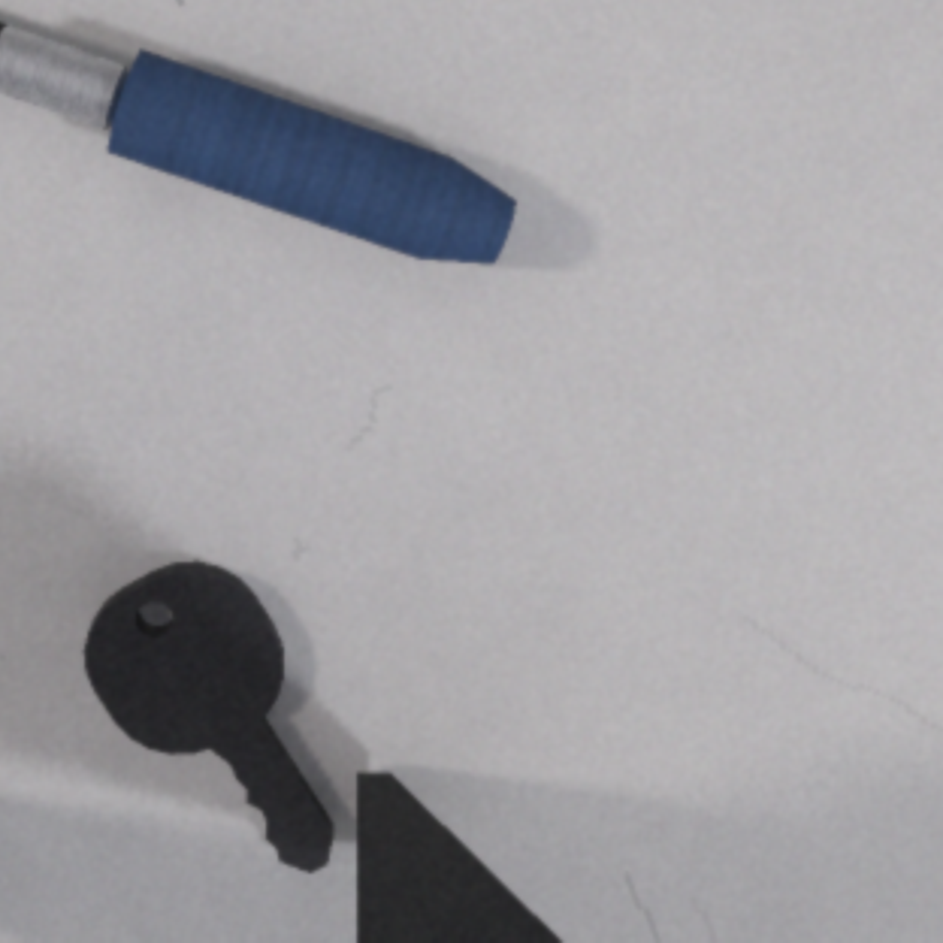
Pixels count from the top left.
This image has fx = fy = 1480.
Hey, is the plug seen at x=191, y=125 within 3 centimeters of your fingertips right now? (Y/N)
N.

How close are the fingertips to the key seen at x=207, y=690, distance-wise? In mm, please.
19 millimeters.

